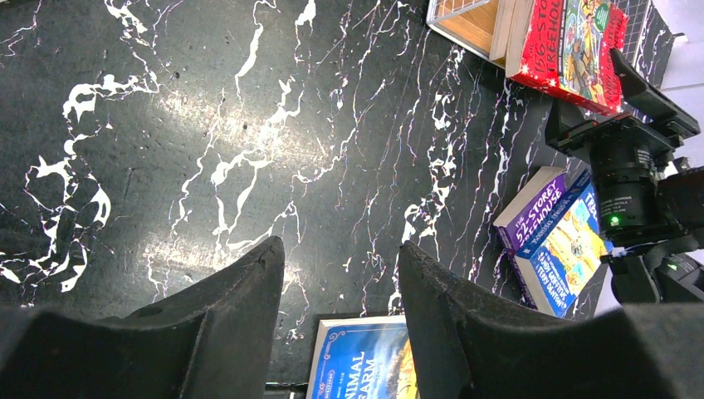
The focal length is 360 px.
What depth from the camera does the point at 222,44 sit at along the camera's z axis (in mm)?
287

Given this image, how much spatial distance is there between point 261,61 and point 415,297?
262 mm

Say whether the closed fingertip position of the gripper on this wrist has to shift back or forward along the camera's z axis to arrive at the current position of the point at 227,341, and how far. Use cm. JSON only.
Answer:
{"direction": "back", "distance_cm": 7.2}

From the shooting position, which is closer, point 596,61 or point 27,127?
point 27,127

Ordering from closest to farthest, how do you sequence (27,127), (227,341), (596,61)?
1. (227,341)
2. (27,127)
3. (596,61)

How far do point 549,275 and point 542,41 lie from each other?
12.10 inches

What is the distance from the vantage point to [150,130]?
0.271m

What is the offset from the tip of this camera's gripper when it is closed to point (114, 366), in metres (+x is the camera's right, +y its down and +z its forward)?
(-0.027, 0.003, -0.104)

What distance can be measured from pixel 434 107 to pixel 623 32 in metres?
0.305

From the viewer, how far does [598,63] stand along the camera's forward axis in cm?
45.7

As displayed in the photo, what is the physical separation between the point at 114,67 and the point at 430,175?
321mm

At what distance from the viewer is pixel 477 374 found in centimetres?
6.1

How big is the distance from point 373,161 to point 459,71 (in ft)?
0.527

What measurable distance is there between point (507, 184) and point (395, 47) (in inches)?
10.03

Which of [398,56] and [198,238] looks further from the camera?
[398,56]

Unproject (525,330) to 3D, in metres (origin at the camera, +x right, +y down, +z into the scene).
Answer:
(0.022, 0.016, 0.044)

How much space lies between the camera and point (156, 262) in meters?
0.285

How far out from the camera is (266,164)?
0.321 m

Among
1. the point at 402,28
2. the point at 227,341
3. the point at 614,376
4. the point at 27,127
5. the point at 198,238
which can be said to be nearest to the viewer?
the point at 614,376

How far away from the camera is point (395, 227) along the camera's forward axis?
0.406 m

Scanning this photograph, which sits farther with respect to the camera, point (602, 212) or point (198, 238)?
point (602, 212)

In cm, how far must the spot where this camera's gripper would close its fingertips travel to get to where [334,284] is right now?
23.6

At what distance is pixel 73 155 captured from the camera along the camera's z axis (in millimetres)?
248

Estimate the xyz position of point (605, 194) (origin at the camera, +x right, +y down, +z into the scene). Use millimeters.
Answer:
(280, -9, 382)

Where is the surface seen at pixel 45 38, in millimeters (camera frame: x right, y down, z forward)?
(-197, -108, 232)

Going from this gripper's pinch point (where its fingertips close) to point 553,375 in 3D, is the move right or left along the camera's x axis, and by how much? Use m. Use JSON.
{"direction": "right", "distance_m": 0.028}

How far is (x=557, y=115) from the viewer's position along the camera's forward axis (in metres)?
0.446
